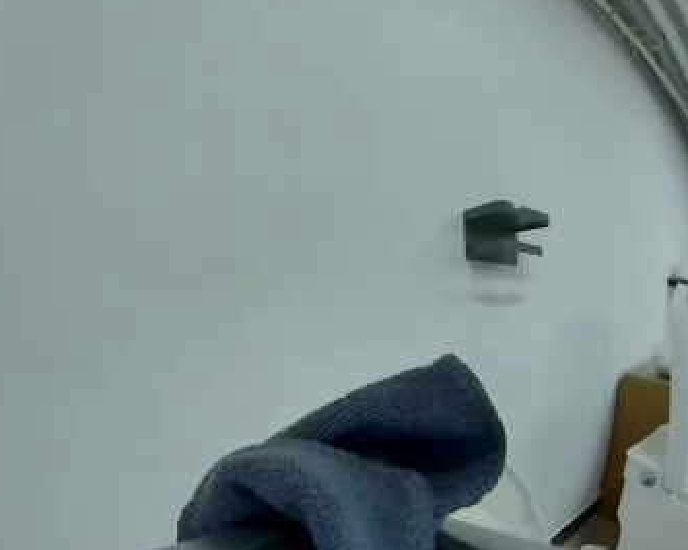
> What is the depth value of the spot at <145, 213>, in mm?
394
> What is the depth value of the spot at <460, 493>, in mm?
80
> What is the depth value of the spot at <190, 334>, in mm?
394
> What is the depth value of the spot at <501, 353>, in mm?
622
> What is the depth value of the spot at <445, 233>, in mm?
591
